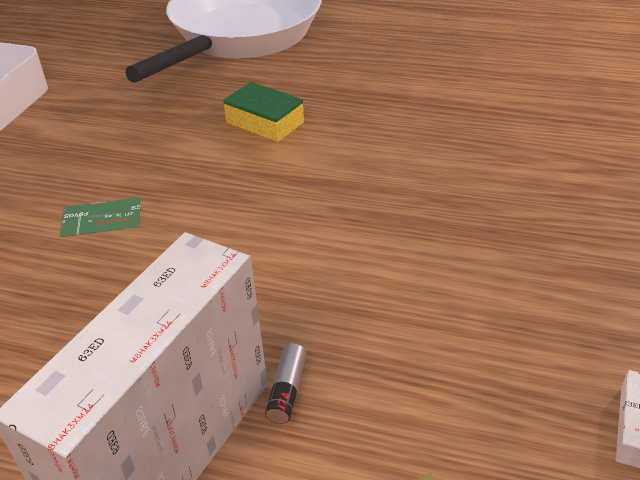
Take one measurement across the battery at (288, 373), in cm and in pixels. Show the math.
True size ≈ 7.2 cm
Edge pixels: (275, 422), (297, 344)
Apparent size = √((297 − 275)² + (422 − 344)²) = 81 px
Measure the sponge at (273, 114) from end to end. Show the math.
True size ≈ 10.2 cm
Edge pixels: (225, 98), (300, 124)
Apparent size = √((300 − 225)² + (124 − 98)²) = 79 px
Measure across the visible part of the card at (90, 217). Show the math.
True size ≈ 8.4 cm
Edge pixels: (62, 221), (139, 212)
Apparent size = √((139 − 62)² + (221 − 212)²) = 78 px
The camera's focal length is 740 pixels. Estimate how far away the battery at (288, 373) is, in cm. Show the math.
Distance = focal length × true size ÷ apparent size = 740 × 7.2 ÷ 81 = 65.8 cm
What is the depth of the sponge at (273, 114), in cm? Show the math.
Distance = focal length × true size ÷ apparent size = 740 × 10.2 ÷ 79 = 95.5 cm
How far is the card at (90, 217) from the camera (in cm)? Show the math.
Distance = focal length × true size ÷ apparent size = 740 × 8.4 ÷ 78 = 79.7 cm
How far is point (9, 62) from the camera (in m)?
1.06
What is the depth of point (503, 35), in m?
1.13
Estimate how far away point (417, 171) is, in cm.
87.5
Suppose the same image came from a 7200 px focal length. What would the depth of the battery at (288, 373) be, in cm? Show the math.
Distance = focal length × true size ÷ apparent size = 7200 × 7.2 ÷ 81 = 640.0 cm
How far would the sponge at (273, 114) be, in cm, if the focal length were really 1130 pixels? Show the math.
Distance = focal length × true size ÷ apparent size = 1130 × 10.2 ÷ 79 = 145.9 cm
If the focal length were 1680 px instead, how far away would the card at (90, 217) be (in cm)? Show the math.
Distance = focal length × true size ÷ apparent size = 1680 × 8.4 ÷ 78 = 180.9 cm
